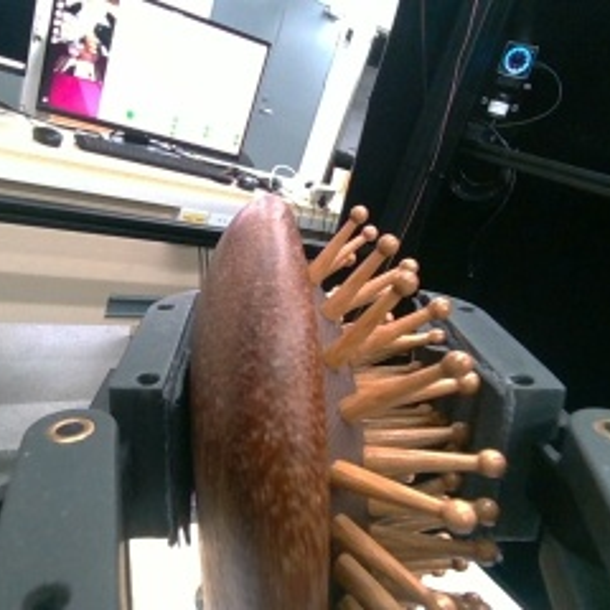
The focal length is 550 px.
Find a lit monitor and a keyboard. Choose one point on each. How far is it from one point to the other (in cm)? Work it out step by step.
Lit monitor: at (153, 77), depth ≈ 156.1 cm
Keyboard: at (151, 153), depth ≈ 153.8 cm
Difference across the image ≈ 22.4 cm
Depth difference = 156.1 − 153.8 = 2.3 cm
Distance = √(difference across the image² + depth difference²) = √(22.4² + 2.3²) = 22.5 cm
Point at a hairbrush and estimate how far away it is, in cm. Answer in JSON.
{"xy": [263, 420], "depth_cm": 7.1}
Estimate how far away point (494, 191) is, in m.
1.350
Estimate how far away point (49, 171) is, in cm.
119.7
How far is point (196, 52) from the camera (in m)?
1.585
